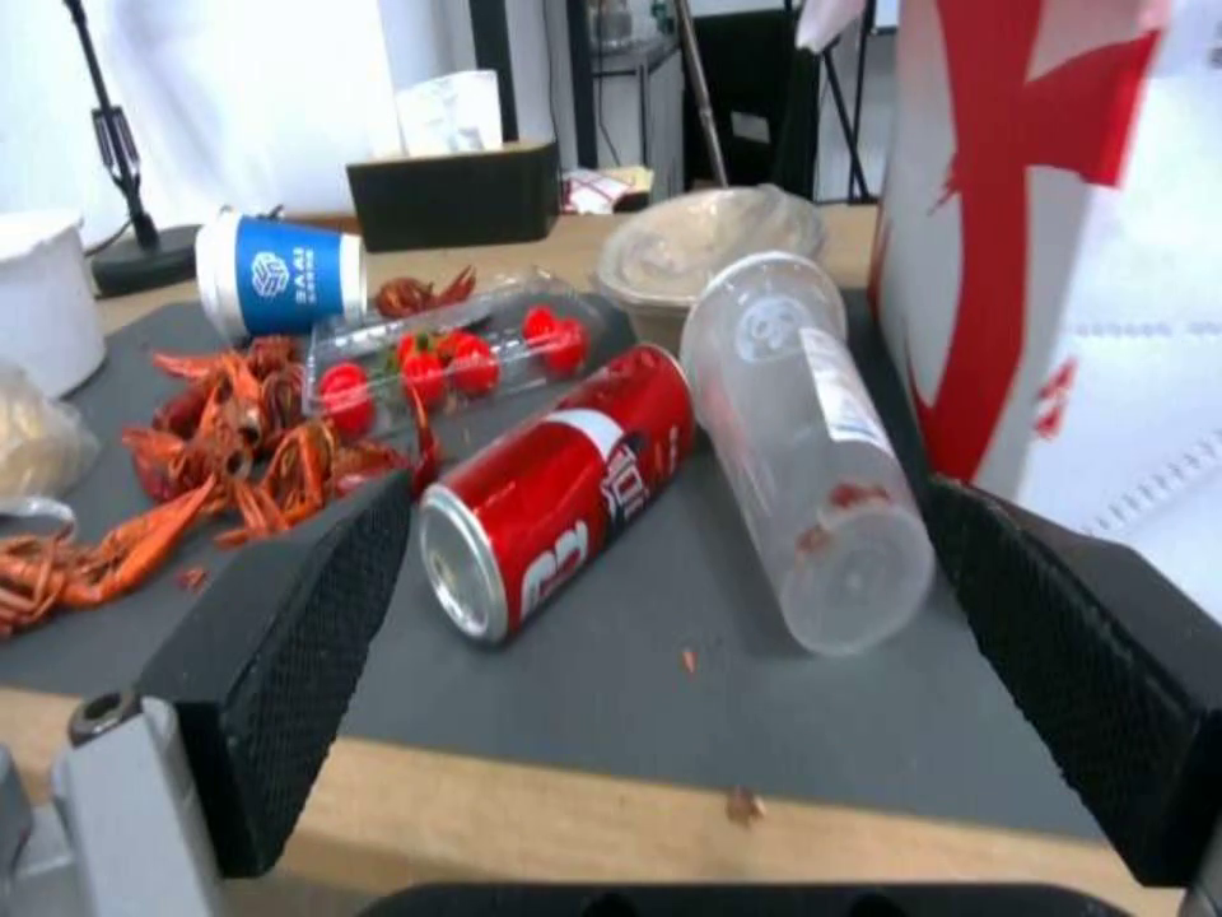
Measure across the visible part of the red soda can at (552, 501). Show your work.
True span ≈ 12.5 cm
Opposite edges: (433, 587), (690, 403)
Span in the image = √((690 - 433)² + (587 - 403)²) = 316 px
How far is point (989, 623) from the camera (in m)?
0.10
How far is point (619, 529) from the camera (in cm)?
25.4
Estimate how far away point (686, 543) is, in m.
0.26
